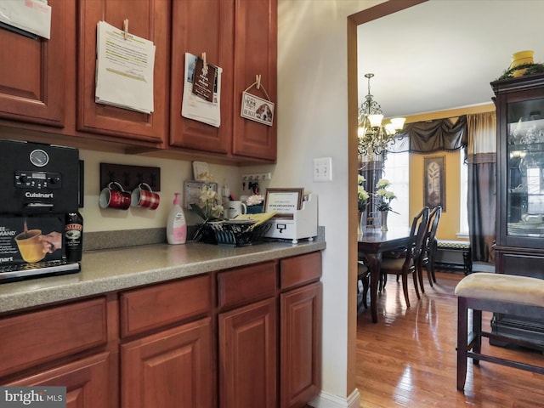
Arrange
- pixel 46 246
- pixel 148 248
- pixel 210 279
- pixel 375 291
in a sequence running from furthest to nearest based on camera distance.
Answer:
1. pixel 375 291
2. pixel 148 248
3. pixel 210 279
4. pixel 46 246

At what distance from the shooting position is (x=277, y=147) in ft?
6.44

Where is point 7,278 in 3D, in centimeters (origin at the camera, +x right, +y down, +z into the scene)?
(-66, 19, 85)

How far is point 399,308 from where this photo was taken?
346 centimetres

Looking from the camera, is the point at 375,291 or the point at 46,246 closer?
the point at 46,246

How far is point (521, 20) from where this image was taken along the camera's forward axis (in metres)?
2.80

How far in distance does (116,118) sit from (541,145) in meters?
3.01

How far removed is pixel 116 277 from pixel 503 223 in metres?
2.81

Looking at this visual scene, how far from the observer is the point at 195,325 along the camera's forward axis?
1.17 m

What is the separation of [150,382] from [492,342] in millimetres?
2612

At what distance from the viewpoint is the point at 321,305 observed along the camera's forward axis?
5.82ft

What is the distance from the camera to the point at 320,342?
1.77m

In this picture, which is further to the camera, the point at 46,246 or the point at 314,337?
the point at 314,337

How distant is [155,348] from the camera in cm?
105

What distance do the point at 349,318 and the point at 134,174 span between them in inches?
50.3

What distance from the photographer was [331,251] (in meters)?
1.75

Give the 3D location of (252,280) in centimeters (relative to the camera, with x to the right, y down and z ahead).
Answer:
(-8, 31, 138)

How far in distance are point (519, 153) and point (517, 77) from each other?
58cm

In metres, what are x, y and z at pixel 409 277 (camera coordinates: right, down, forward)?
(2.08, 1.11, 5.14)

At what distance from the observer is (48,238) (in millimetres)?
979

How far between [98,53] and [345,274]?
1.42m

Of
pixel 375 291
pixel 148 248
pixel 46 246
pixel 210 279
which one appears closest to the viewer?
pixel 46 246

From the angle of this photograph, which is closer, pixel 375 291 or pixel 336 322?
pixel 336 322
